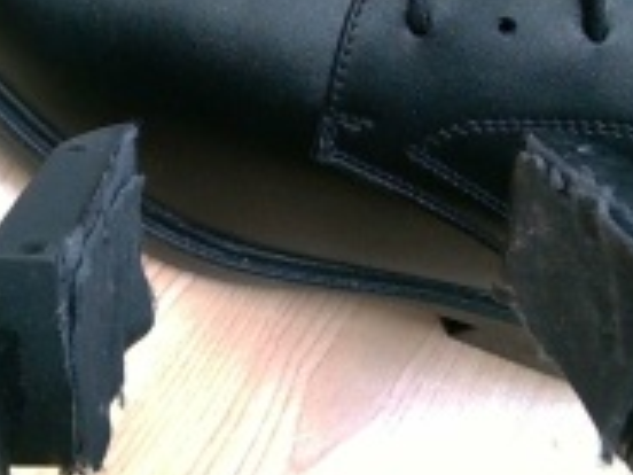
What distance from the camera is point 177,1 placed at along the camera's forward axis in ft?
0.529

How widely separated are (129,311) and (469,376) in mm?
154

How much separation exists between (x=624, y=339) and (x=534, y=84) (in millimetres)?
90

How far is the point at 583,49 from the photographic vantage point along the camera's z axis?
0.158 metres

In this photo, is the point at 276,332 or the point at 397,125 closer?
the point at 397,125

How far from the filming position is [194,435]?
18.8cm

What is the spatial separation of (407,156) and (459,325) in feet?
0.249

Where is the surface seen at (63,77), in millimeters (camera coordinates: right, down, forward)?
(-59, -38, 169)

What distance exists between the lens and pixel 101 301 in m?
0.081

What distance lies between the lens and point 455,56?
0.528 ft

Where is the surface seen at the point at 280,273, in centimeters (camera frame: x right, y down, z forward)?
(-1.0, 0.9, 19.8)

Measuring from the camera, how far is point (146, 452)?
0.181 metres

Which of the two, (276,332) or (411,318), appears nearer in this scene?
(276,332)

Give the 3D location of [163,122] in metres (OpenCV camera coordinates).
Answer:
(-0.036, -0.027, 0.171)

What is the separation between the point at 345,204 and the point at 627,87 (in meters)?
0.065

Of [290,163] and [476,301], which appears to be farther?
[476,301]

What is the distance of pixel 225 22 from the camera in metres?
0.161

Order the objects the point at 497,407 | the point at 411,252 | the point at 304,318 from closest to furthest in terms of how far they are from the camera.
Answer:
the point at 411,252 < the point at 304,318 < the point at 497,407

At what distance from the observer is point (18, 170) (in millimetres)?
185

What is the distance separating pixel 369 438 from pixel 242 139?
9.1 centimetres

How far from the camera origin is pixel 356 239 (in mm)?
187

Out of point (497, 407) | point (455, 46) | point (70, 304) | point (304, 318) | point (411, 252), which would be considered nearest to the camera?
point (70, 304)

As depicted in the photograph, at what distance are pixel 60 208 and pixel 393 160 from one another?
0.101m
